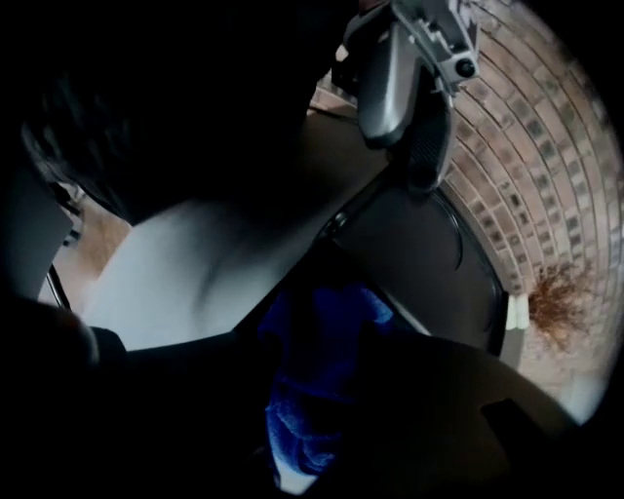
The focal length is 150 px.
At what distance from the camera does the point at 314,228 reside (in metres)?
0.163

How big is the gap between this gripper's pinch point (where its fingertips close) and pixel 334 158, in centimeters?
22.3

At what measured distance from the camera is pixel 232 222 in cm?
15.0

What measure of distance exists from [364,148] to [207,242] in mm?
290

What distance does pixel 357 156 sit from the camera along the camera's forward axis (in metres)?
0.222

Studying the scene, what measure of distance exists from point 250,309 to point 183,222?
5.05 inches

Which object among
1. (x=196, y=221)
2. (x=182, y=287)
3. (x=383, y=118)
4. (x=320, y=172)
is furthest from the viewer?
(x=320, y=172)

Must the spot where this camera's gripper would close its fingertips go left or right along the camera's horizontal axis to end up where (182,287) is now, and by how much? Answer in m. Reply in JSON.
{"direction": "left", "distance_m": 0.125}

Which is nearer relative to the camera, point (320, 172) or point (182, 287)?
point (182, 287)

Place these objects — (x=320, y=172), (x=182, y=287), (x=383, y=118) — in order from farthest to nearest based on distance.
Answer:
(x=320, y=172) > (x=182, y=287) > (x=383, y=118)

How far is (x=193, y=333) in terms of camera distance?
0.107 metres

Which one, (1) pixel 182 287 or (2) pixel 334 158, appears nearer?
(1) pixel 182 287

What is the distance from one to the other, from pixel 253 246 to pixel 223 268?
0.038m

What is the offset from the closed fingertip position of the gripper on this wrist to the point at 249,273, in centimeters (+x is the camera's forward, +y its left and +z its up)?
(3.0, 5.6, 2.7)

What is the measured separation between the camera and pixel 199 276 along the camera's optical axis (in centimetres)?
12.6

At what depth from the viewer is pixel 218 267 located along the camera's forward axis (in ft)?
0.435

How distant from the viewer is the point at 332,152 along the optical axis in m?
0.214

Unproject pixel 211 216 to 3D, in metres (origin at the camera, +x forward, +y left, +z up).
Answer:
(0.148, 0.117, 0.035)

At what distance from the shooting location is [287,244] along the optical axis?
0.152 m

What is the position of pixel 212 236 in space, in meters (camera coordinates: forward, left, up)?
(0.141, 0.109, 0.011)

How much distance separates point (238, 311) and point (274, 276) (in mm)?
48

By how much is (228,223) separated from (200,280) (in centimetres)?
6.7

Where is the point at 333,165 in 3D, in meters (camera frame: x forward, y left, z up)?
(0.204, -0.032, 0.123)

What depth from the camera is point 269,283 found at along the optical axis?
0.137 m

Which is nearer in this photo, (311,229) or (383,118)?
(383,118)

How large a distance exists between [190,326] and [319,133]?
1.109 feet

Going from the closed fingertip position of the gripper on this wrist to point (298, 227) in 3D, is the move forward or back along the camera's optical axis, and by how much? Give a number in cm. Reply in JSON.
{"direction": "forward", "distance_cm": 5.4}
